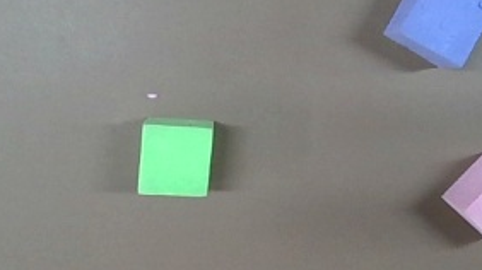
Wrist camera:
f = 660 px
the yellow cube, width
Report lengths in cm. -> Yellow cube not visible
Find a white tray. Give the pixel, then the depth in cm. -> No white tray in view
